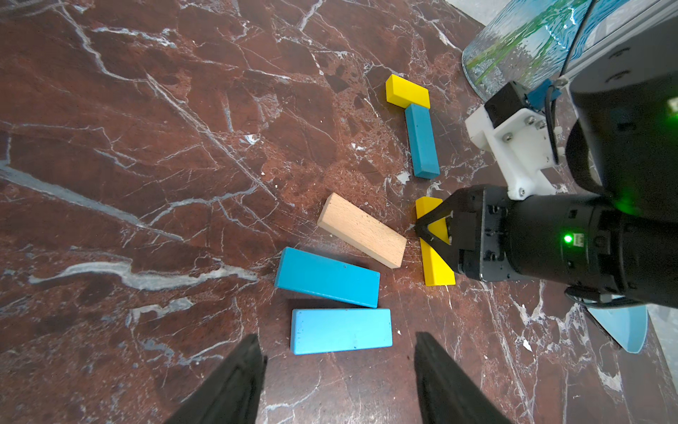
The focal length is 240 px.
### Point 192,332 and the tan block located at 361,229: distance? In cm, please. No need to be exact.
That's roughly 15 cm.

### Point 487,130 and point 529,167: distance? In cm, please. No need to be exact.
That's roughly 4 cm.

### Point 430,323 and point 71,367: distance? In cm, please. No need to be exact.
That's roughly 27 cm.

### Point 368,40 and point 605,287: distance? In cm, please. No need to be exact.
That's roughly 34 cm.

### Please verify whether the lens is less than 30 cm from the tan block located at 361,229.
yep

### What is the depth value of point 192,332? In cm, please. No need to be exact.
Point 192,332 sits about 16 cm away.

